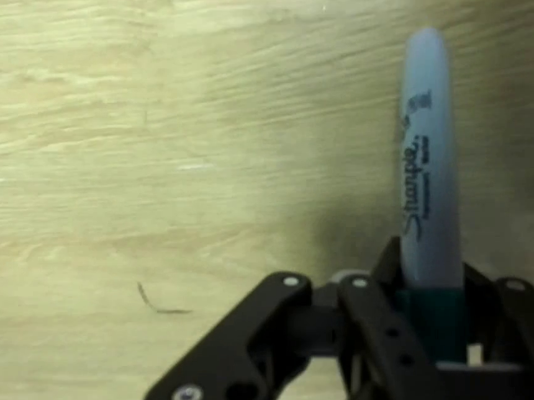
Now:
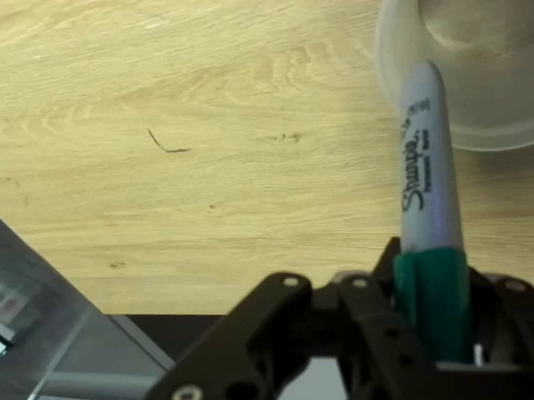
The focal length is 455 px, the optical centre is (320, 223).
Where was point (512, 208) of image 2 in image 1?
out of view
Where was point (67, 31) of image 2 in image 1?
[59, 156]
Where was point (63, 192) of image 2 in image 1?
out of view
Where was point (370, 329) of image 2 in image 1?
on the gripper
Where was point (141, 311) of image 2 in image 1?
out of view
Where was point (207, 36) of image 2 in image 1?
[262, 188]
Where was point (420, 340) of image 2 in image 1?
on the gripper
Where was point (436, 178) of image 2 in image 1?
moved
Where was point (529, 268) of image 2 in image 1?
out of view
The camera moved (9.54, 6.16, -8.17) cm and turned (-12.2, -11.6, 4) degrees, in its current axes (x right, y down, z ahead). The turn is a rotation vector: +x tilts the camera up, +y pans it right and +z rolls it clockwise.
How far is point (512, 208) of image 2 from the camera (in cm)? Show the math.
In image 1: out of view, so can't triangulate
Depth ≈ 37.7 cm
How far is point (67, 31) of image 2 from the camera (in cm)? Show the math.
In image 1: (59, 156)
Lens distortion: small
Corrected for the turn = (59, 156) rotated by (12.2, 11.6, -4) degrees = (154, 78)
Disparity in x = 154 − 67 = 87 px
Pixels from centre = 154 − 320 = -166 px
Depth = (focal length × move right − pixels from centre × move ahead) ÷ disparity = (455 × 9.54 − (-166) × (-8.17)) ÷ 87 = (4340.7 − 1356.22) ÷ 87 = 2984.48 ÷ 87 = 34.3 cm
